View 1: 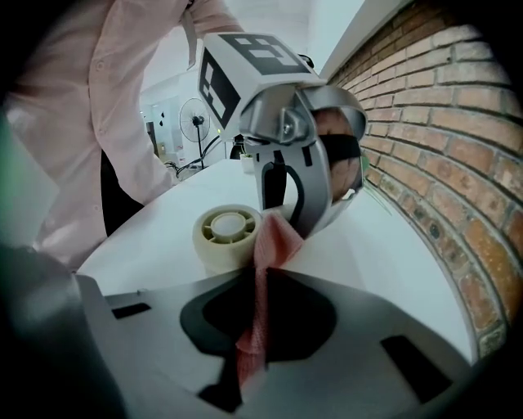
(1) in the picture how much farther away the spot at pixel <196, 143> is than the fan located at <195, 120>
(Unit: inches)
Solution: 17.9
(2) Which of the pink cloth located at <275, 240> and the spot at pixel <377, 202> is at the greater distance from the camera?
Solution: spot at pixel <377, 202>
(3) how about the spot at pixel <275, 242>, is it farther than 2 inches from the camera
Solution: Yep
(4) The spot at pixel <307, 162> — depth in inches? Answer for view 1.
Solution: 3.8
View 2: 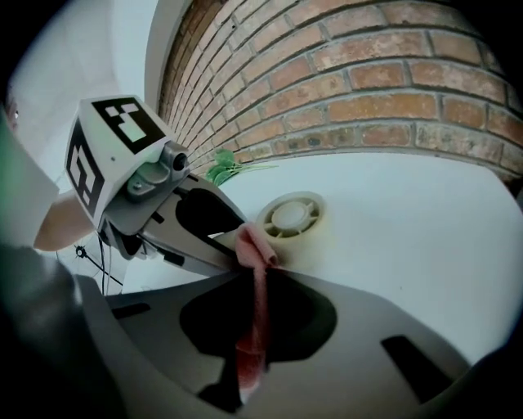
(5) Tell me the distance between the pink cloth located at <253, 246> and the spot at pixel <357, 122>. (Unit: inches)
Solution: 11.9
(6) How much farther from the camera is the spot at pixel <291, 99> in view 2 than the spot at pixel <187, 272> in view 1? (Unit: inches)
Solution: 5.0
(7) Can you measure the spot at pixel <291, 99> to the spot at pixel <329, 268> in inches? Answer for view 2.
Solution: 13.6
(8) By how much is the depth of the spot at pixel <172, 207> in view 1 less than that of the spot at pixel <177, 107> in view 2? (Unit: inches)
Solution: 13.1
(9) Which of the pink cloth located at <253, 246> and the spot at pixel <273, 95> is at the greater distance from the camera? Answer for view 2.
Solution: spot at pixel <273, 95>
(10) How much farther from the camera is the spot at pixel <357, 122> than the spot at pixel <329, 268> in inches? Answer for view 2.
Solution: 3.7
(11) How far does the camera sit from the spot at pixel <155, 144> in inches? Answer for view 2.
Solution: 2.9
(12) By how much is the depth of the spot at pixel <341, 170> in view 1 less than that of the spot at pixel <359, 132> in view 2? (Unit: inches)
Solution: 4.1
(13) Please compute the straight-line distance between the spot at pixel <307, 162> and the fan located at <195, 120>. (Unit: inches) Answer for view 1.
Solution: 92.9
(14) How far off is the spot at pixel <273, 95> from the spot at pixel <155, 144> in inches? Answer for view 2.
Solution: 12.6
